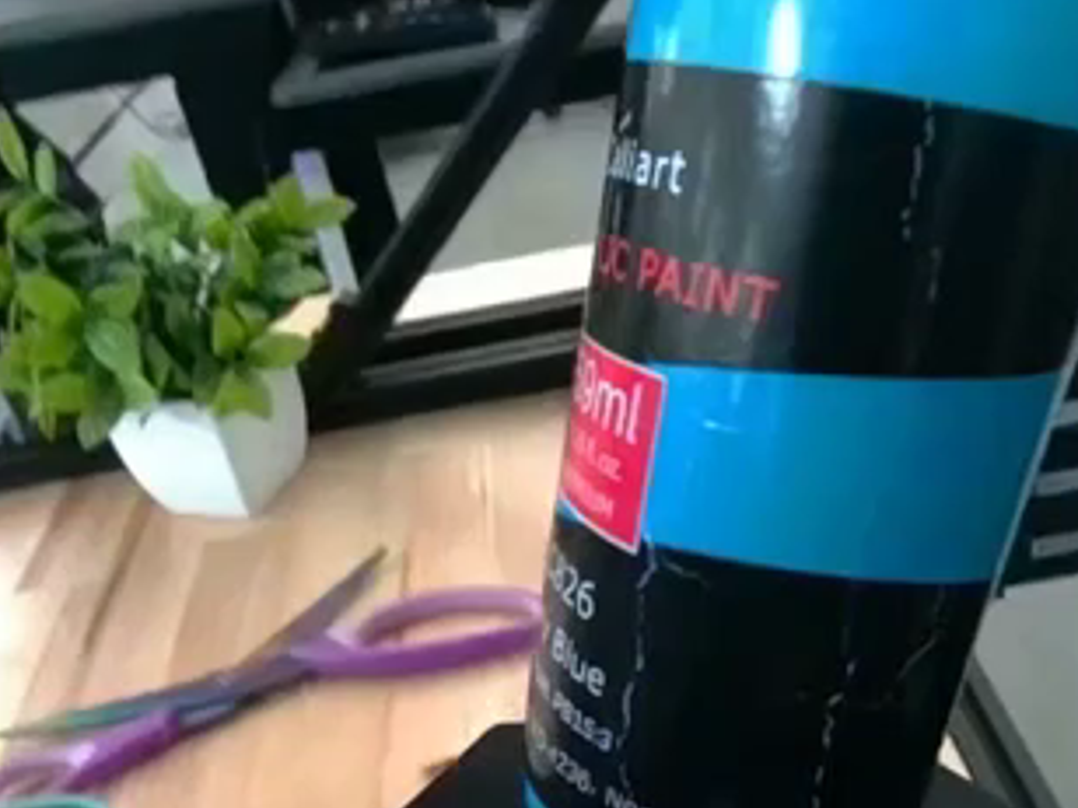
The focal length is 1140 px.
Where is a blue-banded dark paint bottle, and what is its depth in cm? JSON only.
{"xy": [901, 78], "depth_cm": 6.2}
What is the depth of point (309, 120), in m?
0.95
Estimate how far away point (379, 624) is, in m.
0.44
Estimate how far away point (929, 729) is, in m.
0.08
